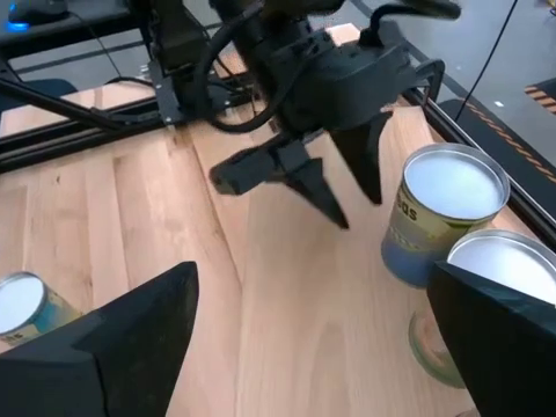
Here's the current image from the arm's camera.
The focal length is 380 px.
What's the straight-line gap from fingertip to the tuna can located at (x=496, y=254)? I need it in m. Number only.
0.163
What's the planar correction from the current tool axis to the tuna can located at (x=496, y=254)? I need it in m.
right: 0.117 / down: 0.047
